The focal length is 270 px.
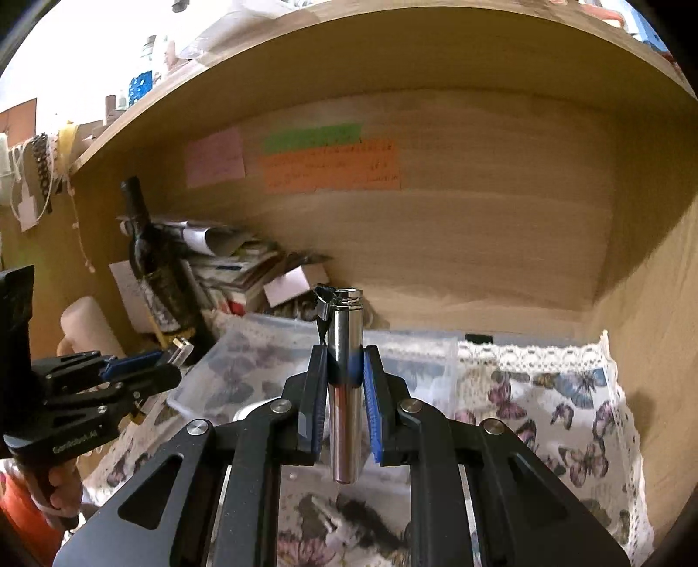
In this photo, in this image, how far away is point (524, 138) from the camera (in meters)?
0.23

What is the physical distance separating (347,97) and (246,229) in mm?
269

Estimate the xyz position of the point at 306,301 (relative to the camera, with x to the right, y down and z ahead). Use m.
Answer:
(-0.051, 0.017, 0.383)

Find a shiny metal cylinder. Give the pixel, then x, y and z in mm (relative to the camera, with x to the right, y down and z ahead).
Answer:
[344,392], at (1, 43, 108)

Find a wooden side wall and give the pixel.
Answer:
(654, 349)

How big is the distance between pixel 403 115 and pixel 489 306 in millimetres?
285

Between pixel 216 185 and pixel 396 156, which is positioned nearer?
pixel 396 156

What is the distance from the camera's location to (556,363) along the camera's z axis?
0.846 ft

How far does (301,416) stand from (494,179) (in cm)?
32.6

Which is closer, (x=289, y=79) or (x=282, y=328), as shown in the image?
(x=289, y=79)

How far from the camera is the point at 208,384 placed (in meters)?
0.32

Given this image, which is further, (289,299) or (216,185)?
(216,185)

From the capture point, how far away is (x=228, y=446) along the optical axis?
0.07 meters

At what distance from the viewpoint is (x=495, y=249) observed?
312 mm

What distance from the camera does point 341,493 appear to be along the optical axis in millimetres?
190

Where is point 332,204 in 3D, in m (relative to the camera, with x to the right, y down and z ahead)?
(-0.013, -0.118, 0.362)

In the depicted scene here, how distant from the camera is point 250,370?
33.9 cm

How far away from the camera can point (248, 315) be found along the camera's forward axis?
12.95 inches

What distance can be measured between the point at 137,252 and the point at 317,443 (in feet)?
1.15
